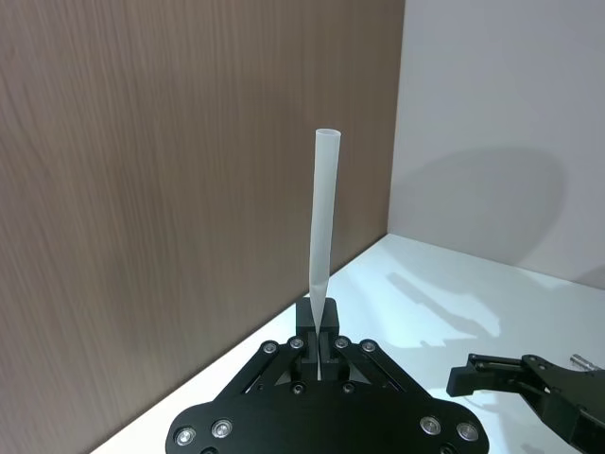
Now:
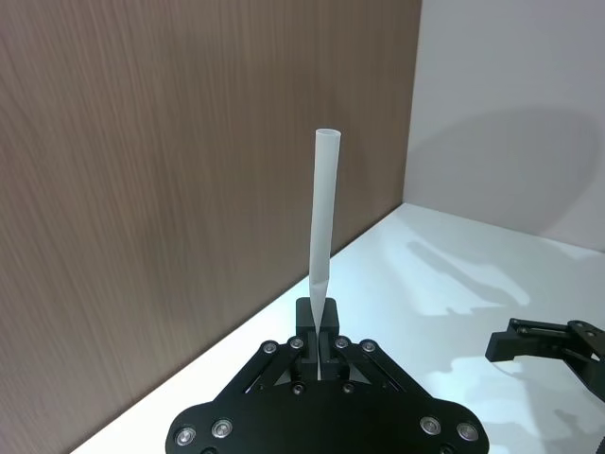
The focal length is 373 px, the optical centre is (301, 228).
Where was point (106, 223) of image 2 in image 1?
[106, 254]
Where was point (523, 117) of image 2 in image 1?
[496, 157]
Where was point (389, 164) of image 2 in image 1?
[374, 196]
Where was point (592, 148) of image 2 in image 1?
[558, 187]
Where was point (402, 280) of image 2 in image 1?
[384, 308]
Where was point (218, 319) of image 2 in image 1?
[207, 344]
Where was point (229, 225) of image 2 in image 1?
[219, 255]
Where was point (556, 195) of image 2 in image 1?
[528, 229]
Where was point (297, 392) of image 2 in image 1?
on the gripper
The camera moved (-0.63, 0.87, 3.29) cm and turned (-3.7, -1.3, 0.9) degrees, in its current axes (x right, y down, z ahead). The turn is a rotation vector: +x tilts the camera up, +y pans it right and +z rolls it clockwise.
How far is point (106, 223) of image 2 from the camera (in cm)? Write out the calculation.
In image 1: (106, 254)
Lens distortion: small
Without the rotation = (106, 254) rotated by (3.7, 1.3, -0.9) degrees = (117, 233)
Shift in x = 117 − 106 = 11 px
Pixels from centre = 117 − 301 = -184 px
Depth = (focal length × move right − pixels from centre × move ahead) ÷ shift = (373 × (-0.63) − (-184) × 3.29) ÷ 11 = (-234.99 − (-605.36)) ÷ 11 = 370.37 ÷ 11 = 33.7 cm
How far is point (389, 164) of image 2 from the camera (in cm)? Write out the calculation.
In image 1: (374, 196)
Lens distortion: small
Without the rotation = (374, 196) rotated by (3.7, 1.3, -0.9) degrees = (383, 170)
Shift in x = 383 − 389 = -6 px, too small to triangulate
Estimated depth ≈ 74.3 cm
